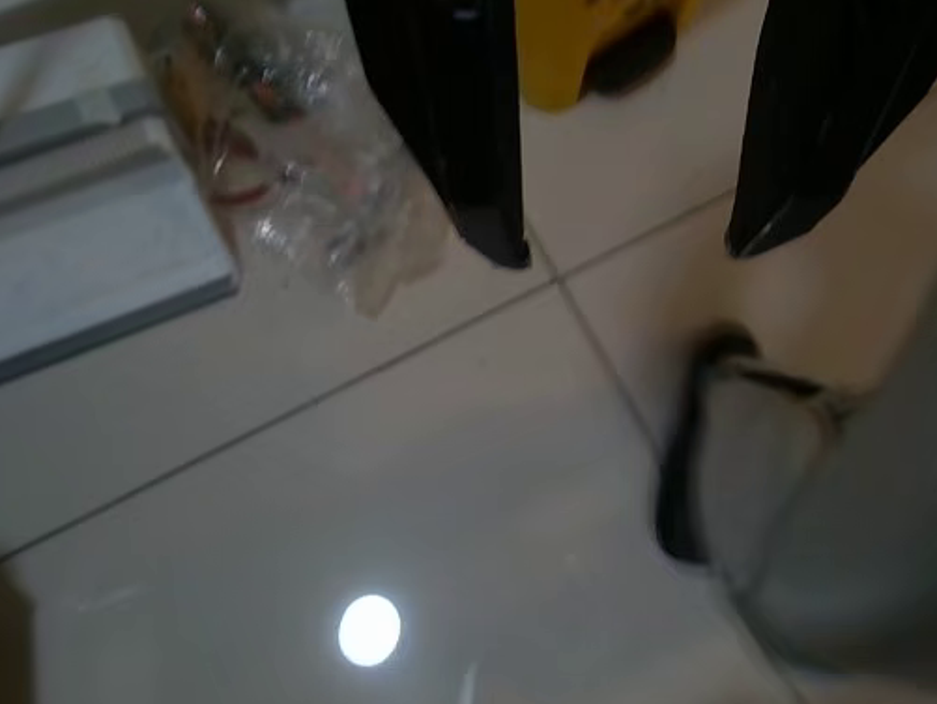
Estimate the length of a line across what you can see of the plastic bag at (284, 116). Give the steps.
Physical span ≈ 25.5 cm
Edges: (228, 2), (379, 311)
Span in the image = √((379 - 228)² + (311 - 2)²) = 344 px
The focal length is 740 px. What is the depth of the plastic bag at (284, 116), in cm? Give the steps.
Distance from the camera = focal length · physical span / span in the image = 740 · 25.5 / 344 = 54.9 cm
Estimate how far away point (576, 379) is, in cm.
60.7
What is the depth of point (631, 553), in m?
0.588
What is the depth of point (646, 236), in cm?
63.7
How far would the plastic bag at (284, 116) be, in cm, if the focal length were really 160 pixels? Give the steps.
Distance from the camera = focal length · physical span / span in the image = 160 · 25.5 / 344 = 11.9 cm
